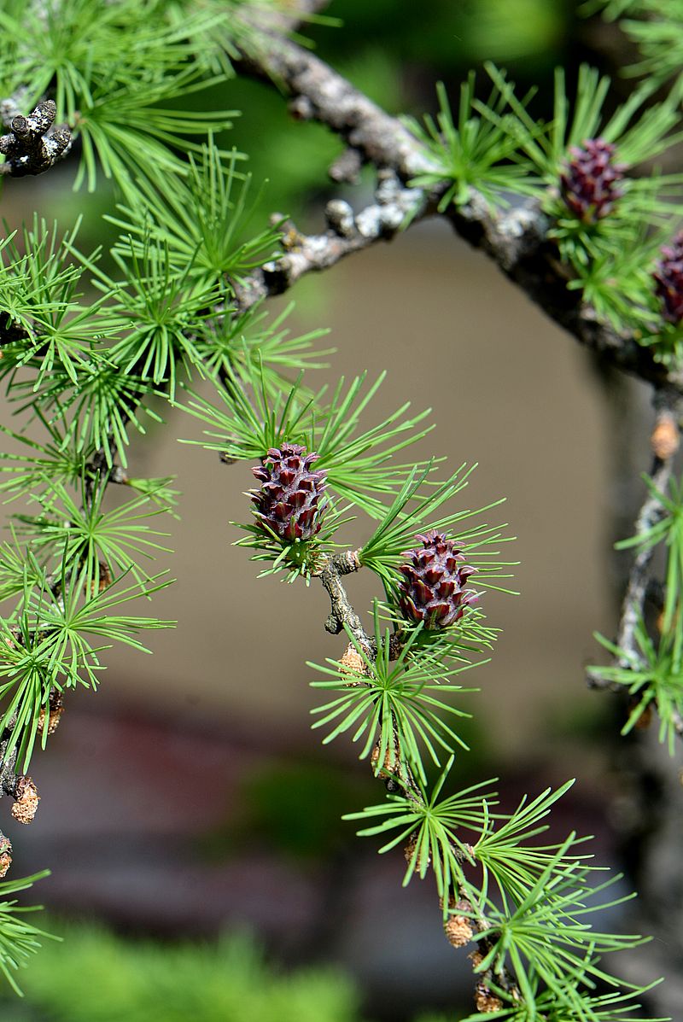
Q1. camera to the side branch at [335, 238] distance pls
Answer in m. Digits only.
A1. 0.231

